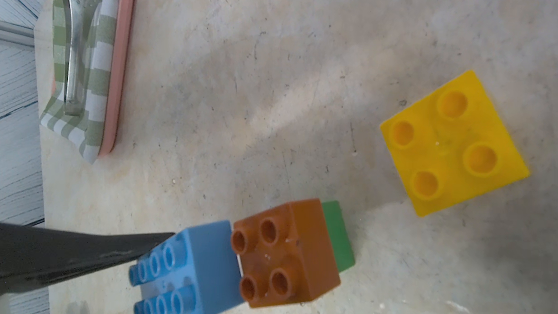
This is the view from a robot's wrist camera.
If the orange-brown brick at pixel 281,243 slid into the yellow brick at pixel 457,158, which way would the yellow brick at pixel 457,158 get knocked from the camera's view, right or left?
Right
Sweeping across the image from its left edge, which of the yellow brick at pixel 457,158 or the orange-brown brick at pixel 281,243 would the gripper draw level with first?
The orange-brown brick
If the photo is trimmed a little at a time from the top, which of the green brick at pixel 345,260 or the yellow brick at pixel 457,158 gets cut off first?
The yellow brick
